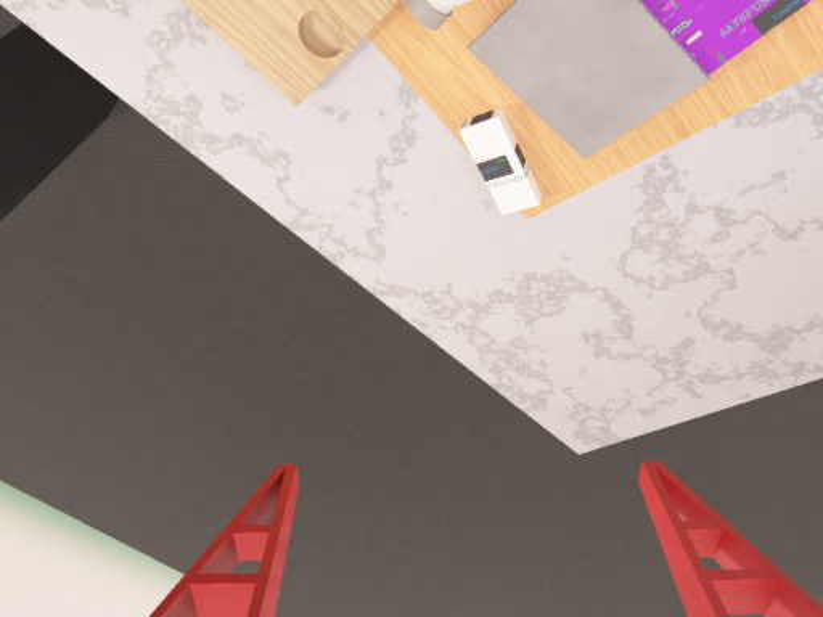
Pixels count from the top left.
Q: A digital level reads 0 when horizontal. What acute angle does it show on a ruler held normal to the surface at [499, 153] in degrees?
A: 90
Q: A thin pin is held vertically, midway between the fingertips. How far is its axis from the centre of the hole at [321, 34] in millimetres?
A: 201
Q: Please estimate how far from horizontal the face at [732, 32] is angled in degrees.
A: 0
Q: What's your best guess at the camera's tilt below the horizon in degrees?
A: 41
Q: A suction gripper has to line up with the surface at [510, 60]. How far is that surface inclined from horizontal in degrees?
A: 8
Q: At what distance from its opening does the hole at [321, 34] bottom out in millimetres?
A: 9
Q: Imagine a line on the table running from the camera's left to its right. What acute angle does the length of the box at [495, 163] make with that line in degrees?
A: 61
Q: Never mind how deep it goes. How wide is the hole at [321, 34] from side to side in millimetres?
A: 36
